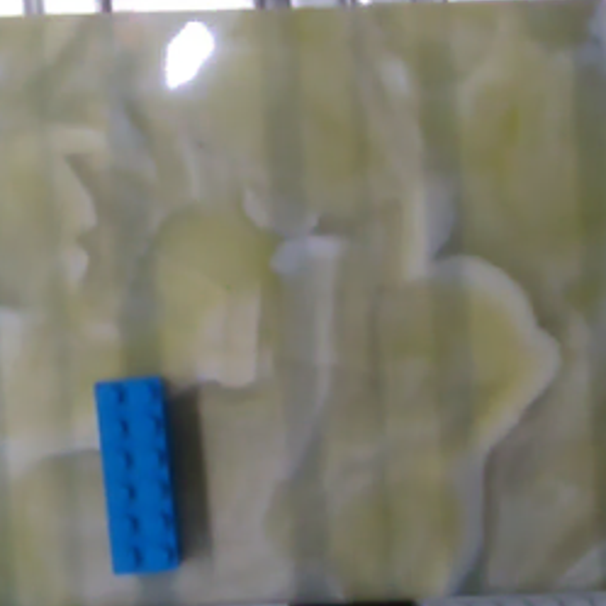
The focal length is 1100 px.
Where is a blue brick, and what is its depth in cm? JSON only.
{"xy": [132, 397], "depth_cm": 27.2}
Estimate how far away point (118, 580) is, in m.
0.282
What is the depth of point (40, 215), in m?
0.279
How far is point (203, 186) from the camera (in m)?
0.281
